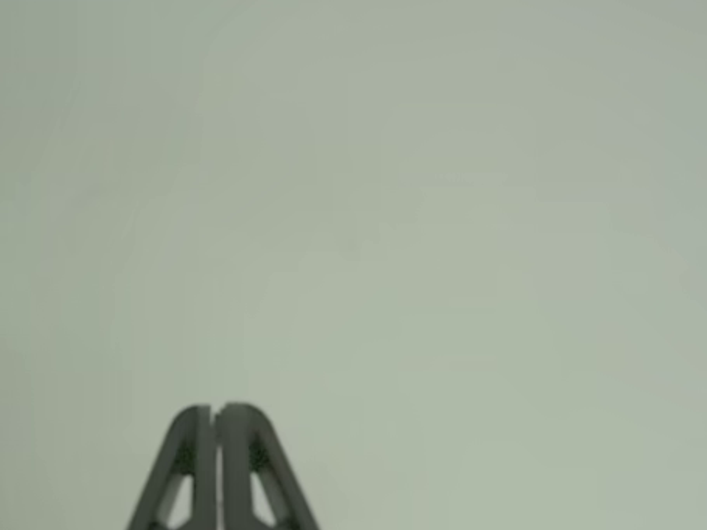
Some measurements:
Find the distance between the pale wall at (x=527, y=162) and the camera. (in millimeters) 735
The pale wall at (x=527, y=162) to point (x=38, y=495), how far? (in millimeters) 613
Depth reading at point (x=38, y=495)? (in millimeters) 789
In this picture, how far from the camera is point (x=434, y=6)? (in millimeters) 675
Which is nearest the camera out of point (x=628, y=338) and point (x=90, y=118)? point (x=90, y=118)
